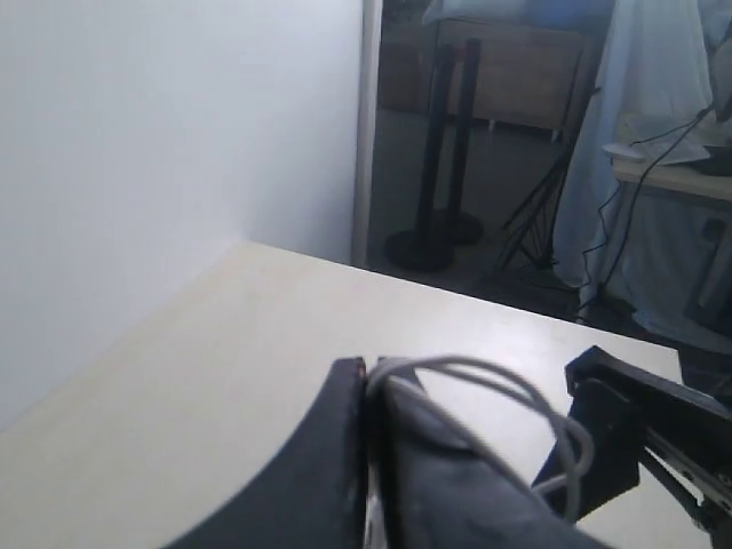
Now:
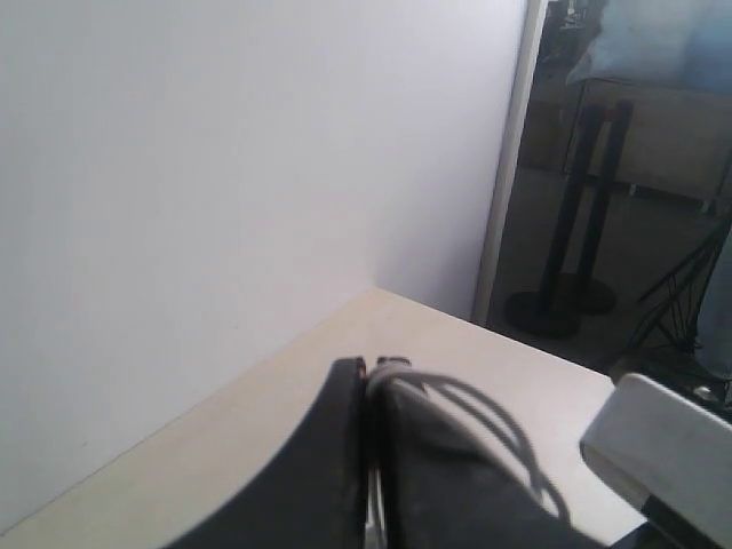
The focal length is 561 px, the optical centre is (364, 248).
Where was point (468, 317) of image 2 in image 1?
[348, 261]
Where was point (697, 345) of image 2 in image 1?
[554, 262]
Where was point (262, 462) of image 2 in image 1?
[139, 433]
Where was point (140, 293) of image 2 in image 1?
out of view
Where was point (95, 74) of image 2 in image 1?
out of view
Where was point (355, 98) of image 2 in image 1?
[194, 44]
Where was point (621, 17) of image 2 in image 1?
out of view
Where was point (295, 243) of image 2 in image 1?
[149, 204]
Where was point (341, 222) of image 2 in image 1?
[198, 178]
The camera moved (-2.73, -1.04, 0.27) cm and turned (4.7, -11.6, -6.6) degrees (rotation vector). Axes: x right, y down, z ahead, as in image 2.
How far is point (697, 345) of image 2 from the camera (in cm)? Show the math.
Match in image 1: (554, 262)
Lens distortion: small
With the camera's turn undone = (554, 262) rotated by (-4.7, 11.6, 6.6) degrees = (688, 343)
Shift in x = 688 − 697 = -9 px, too small to triangulate
Depth by eye ≈ 212.3 cm
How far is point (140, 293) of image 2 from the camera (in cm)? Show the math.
Match in image 1: out of view, so can't triangulate
Depth by eye ≈ 58.6 cm
